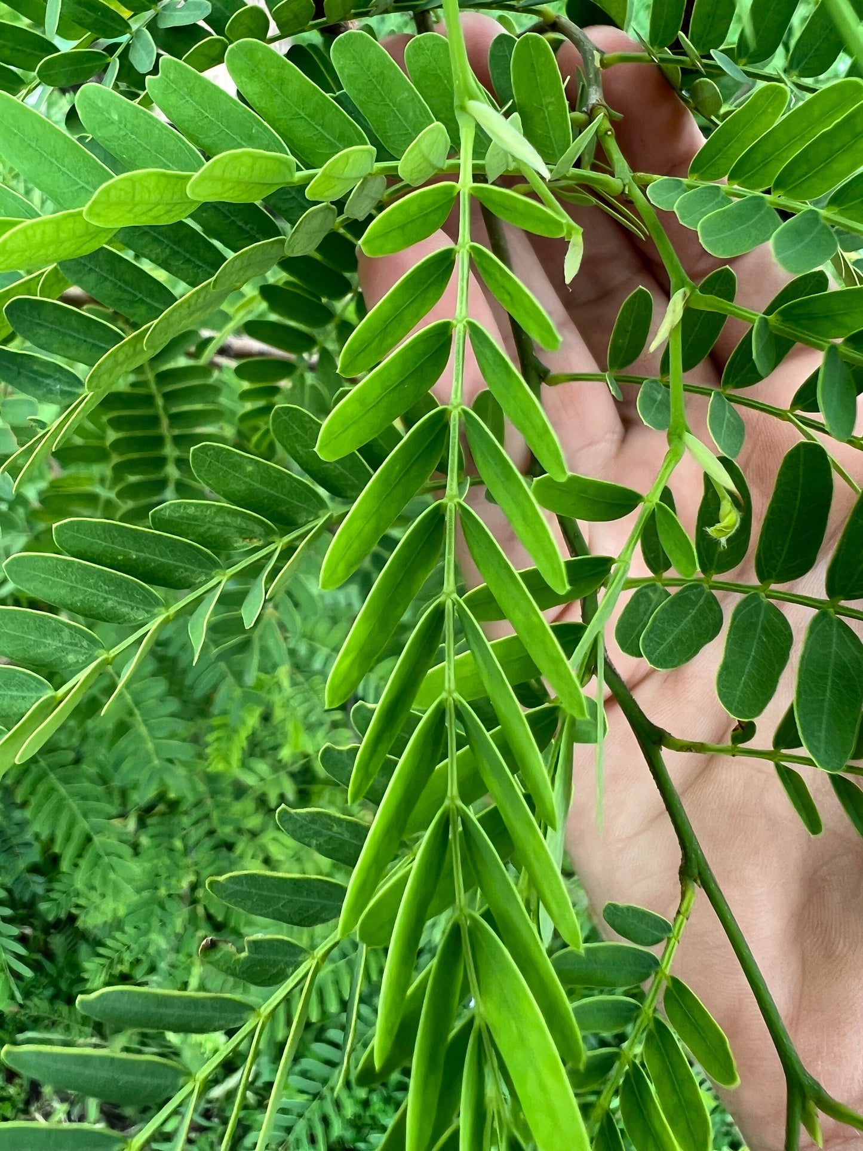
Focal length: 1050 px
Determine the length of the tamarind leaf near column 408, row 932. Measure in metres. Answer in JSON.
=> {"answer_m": 0.032}
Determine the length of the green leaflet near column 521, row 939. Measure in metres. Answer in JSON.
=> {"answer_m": 0.034}
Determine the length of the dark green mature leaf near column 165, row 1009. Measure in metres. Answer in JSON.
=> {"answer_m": 0.028}
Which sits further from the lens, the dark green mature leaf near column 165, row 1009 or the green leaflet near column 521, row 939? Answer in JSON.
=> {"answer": "dark green mature leaf"}
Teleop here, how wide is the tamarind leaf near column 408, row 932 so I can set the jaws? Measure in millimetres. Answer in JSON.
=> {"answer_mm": 10}
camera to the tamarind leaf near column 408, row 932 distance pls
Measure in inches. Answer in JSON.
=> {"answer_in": 5.0}
